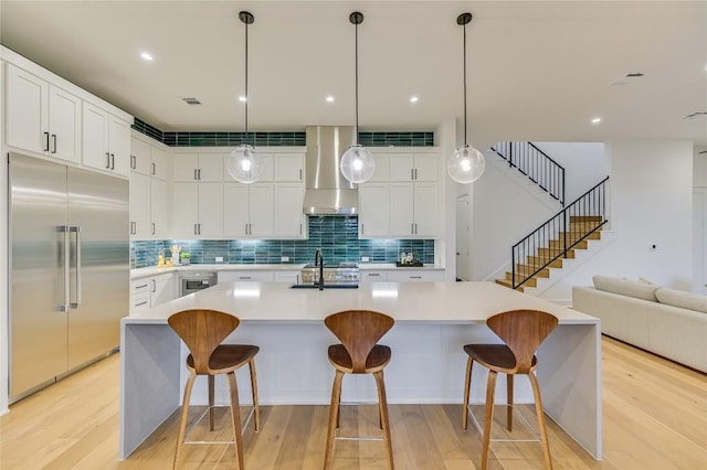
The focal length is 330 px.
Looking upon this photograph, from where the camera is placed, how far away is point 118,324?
3.61m

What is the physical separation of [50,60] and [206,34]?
5.48ft

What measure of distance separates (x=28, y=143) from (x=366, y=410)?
338cm

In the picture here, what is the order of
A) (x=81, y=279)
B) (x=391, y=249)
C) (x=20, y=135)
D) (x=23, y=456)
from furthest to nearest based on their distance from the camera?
(x=391, y=249) > (x=81, y=279) > (x=20, y=135) > (x=23, y=456)

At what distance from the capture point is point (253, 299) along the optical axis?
2416 millimetres

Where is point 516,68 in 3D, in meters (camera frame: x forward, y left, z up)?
(3.22, -1.58, 1.61)

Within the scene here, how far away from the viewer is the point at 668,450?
6.72ft

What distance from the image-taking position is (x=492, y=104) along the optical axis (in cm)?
412

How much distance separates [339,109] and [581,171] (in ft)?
20.3

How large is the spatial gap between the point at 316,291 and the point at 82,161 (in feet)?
8.56

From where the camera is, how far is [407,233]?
4953 millimetres

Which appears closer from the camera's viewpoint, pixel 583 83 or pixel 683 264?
pixel 583 83

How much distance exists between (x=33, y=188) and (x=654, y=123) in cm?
745

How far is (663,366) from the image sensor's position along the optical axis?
330 centimetres

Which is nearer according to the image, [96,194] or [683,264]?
[96,194]

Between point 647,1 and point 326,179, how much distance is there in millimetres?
3662

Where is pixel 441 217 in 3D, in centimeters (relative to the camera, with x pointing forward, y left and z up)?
(483, -127, 25)

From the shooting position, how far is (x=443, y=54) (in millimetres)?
2959

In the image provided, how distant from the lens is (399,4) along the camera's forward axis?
2336mm

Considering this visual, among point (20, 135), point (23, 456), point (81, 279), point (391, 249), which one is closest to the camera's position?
point (23, 456)

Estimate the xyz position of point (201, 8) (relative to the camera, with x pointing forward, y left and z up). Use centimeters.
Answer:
(236, 108, 161)

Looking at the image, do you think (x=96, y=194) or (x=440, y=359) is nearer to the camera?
(x=440, y=359)

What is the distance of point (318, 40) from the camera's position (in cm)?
274
